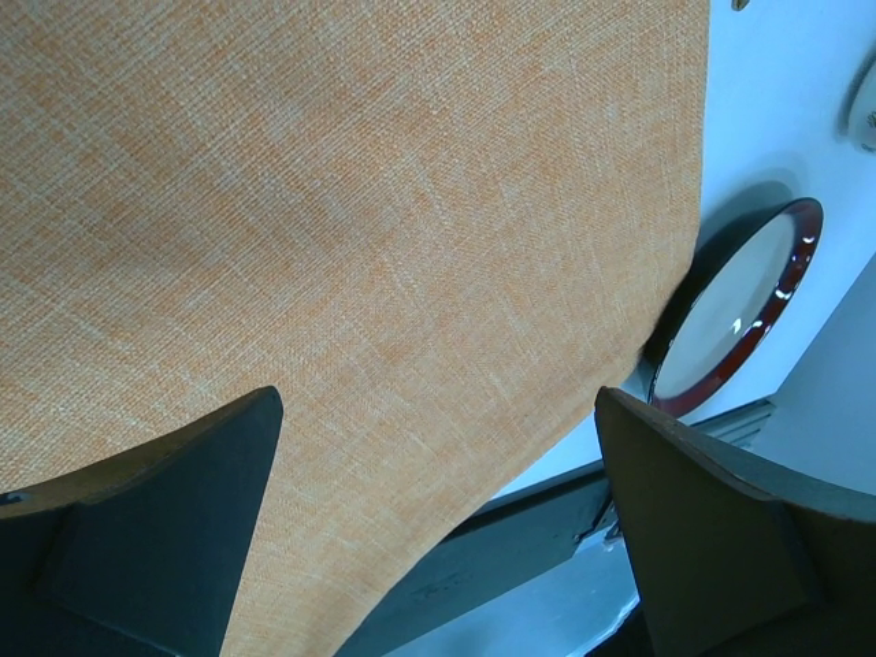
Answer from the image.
The red-rimmed plate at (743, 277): still ahead of the fingertips after they advance 300 millimetres in the direction they face?

No

What advance is still needed to bring the fingertips level with the cloth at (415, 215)? Tell me briefly.

Looks like 87 millimetres.

Which way is the red-rimmed plate from the fingertips, left or right, and how far? Tell me briefly.

Around 239 millimetres to the right.

